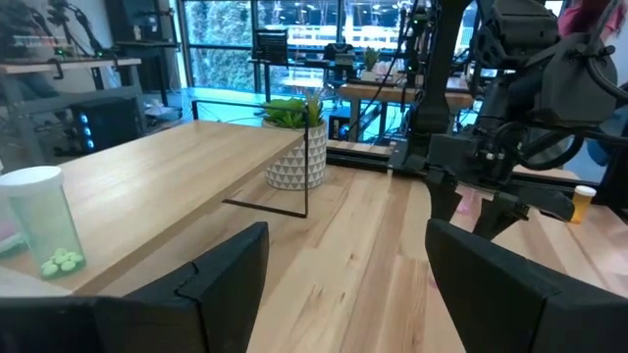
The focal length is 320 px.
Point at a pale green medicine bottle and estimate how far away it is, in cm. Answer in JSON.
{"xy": [31, 185], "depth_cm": 16.4}
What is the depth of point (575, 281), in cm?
6.4
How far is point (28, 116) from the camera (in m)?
2.594
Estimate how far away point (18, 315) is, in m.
0.036
